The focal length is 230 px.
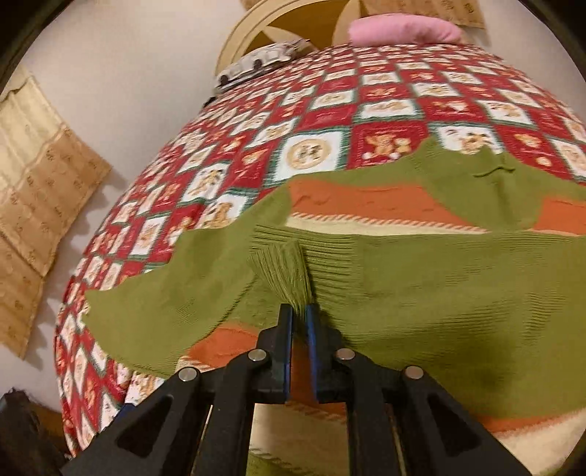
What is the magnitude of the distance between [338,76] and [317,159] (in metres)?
0.359

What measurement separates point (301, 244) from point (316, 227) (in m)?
0.017

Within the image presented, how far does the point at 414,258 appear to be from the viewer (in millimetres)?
117

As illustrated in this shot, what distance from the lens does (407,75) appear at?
29.9 centimetres

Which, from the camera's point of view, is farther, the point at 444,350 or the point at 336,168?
the point at 336,168

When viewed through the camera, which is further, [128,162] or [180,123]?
[180,123]

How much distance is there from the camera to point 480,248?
0.329 ft

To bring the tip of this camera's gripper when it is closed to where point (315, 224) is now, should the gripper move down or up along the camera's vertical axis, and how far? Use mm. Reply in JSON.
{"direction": "up", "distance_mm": 56}

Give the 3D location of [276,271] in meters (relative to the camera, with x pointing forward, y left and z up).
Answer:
(0.139, 0.012, -0.012)

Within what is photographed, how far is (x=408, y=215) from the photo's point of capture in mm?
136

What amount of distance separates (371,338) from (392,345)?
11 millimetres

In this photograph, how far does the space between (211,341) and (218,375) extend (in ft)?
0.238

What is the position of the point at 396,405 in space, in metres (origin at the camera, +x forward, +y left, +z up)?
(0.060, -0.035, -0.054)

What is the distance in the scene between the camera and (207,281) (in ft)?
0.564

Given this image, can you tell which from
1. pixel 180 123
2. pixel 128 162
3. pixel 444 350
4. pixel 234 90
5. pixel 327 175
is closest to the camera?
pixel 444 350

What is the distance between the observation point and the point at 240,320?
0.137 m

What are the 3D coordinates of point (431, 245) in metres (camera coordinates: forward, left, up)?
(0.117, -0.080, 0.004)

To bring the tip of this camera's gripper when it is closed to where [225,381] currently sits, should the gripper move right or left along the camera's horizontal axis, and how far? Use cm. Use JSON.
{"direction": "left", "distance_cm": 2.3}

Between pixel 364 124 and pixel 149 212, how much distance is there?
37.8 centimetres

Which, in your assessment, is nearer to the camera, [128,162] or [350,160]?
[350,160]

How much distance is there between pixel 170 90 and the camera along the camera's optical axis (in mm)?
1258

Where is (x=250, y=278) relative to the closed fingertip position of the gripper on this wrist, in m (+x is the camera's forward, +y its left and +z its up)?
(0.025, 0.032, 0.018)

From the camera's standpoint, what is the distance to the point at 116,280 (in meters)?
0.288

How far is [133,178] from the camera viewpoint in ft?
4.186

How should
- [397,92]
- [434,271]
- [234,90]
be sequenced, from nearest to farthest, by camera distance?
[434,271], [397,92], [234,90]

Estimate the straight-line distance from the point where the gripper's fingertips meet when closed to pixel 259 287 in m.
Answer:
0.032

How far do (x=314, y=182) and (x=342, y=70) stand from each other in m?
0.492
